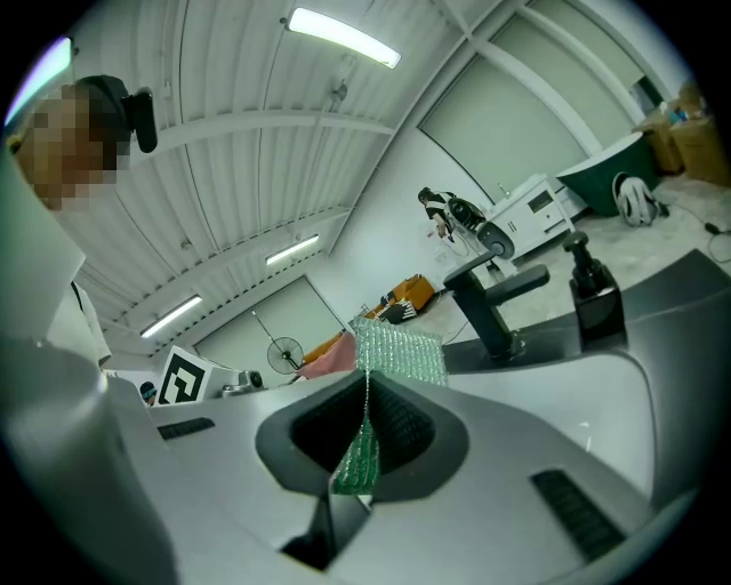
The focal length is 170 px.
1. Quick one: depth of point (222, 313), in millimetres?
About 3279 millimetres
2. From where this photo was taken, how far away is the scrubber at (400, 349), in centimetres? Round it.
About 13 centimetres
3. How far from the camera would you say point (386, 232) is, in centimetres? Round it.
About 339 centimetres
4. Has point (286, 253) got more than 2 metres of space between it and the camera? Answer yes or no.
Yes
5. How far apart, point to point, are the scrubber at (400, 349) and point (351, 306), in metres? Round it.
About 4.63 metres
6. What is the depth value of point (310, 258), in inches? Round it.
About 184 inches
